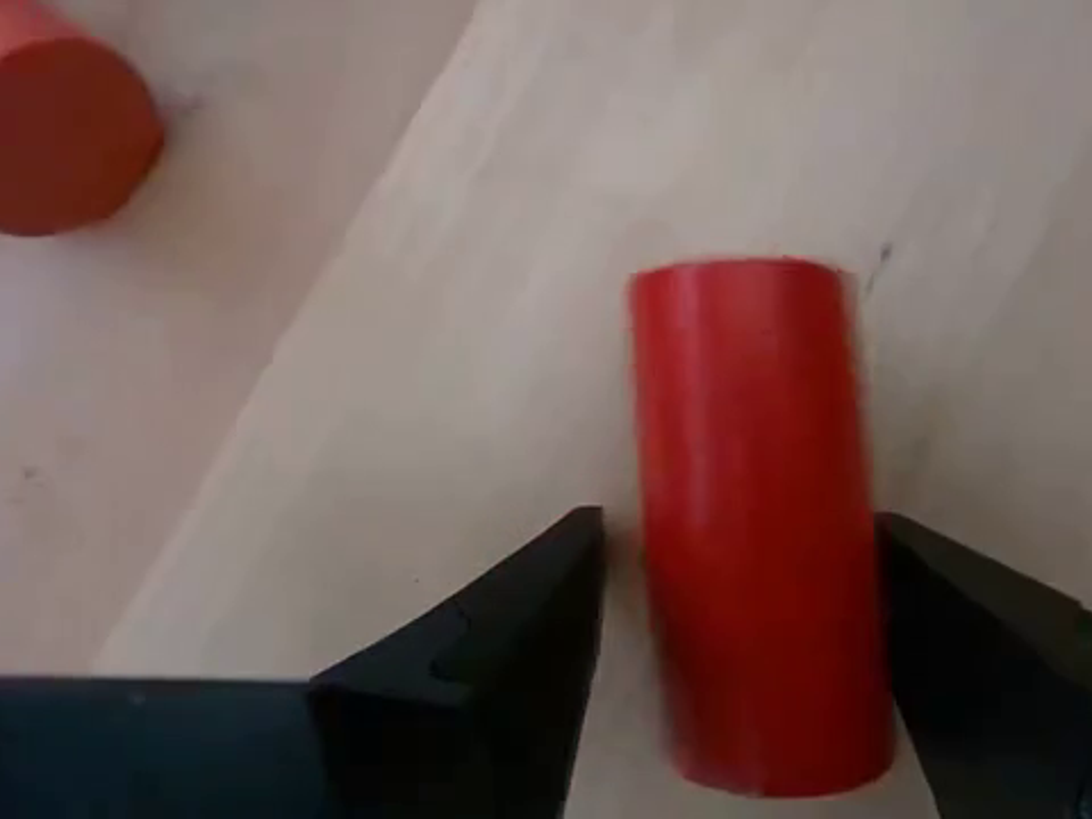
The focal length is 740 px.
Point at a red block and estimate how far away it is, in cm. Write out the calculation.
Location: (756, 481)
Endpoints: (648, 540), (870, 517)
Size in the image = √((870 − 648)² + (540 − 517)²) = 223 px
Physical size ≈ 2.7 cm
Depth = focal length × physical size ÷ size in the image = 740 × 2.7 ÷ 223 = 9.0 cm
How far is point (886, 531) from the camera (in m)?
0.097
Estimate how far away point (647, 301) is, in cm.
9.4
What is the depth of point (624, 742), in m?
0.110
